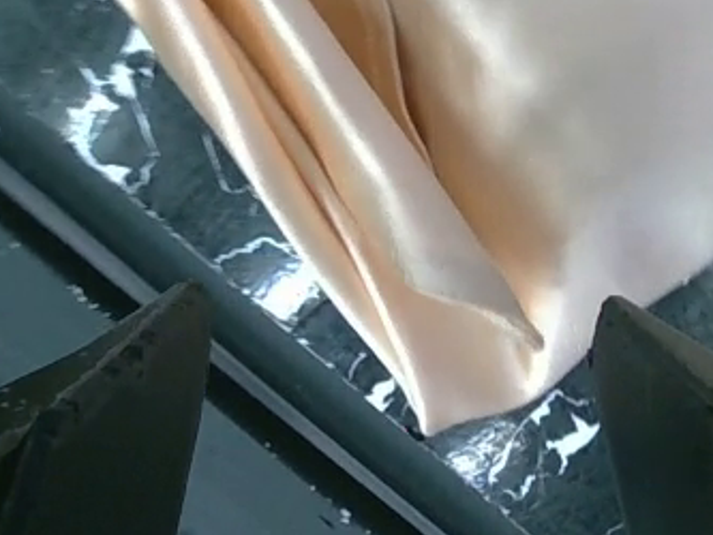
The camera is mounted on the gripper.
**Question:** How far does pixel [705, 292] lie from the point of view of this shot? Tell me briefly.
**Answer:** Its depth is about 7.9 inches.

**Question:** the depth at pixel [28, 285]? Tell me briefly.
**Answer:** Somewhere near 10.8 inches.

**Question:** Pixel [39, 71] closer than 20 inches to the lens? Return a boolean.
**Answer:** true

